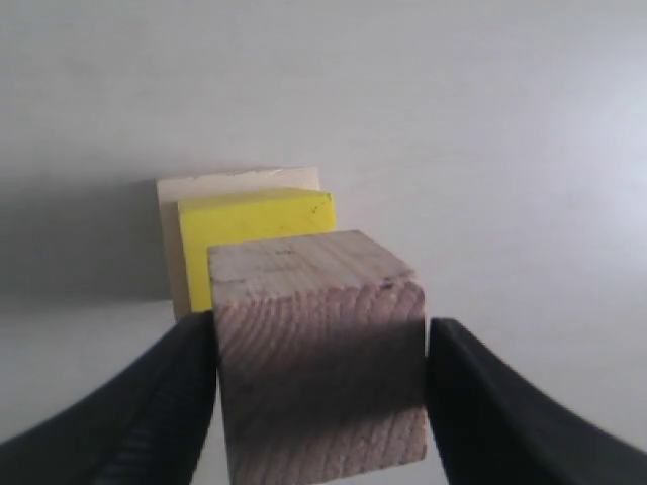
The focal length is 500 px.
Operator: Would you say the yellow cube near (252,216) or the grained cube near (313,333) is farther from the camera? Format: JSON
Robot: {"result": "yellow cube"}
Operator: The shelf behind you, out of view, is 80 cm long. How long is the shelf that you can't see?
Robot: The shelf is 80 cm long.
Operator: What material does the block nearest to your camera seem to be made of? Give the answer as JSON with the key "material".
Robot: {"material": "wood"}
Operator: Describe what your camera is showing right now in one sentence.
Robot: Two dark gripper fingers are on either side of a reddish-brown wooden block, with a yellow block and a pale block partly hidden beneath it on a plain light grey surface.
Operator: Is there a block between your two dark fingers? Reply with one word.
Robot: Yes
